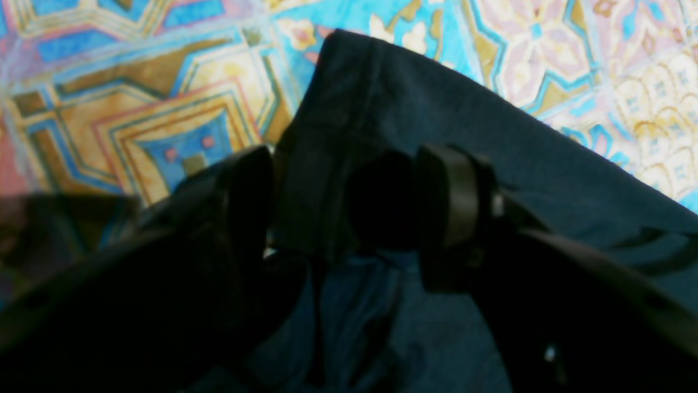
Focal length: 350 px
**Question:** Less than 200 millimetres between the lens and the table at <129, 103>?
**Answer:** yes

**Question:** closer one? the spot at pixel <536, 102> / the spot at pixel <205, 136>
Tell me briefly.
**Answer:** It's the spot at pixel <205, 136>.

**Question:** depth from camera for the spot at pixel <20, 147>
Answer in mm. Tell me briefly.
**Answer:** Estimated at 110 millimetres.

**Question:** Please report the distance between the lens and the t-shirt at <386, 103>. Answer in mm. Tell me briefly.
**Answer:** 133 millimetres, roughly.

**Question:** How far is the spot at pixel <294, 386> from me, looking through this camera in mm? Tell me briefly.
**Answer:** That's 122 millimetres.

**Question:** what depth is the spot at pixel <132, 115> at
Answer in mm. Tell me briefly.
**Answer:** Approximately 120 millimetres.

**Question:** how far between the t-shirt at <386, 103> and the table at <129, 103>
Answer in mm. Tell me briefly.
**Answer:** About 91 millimetres apart.

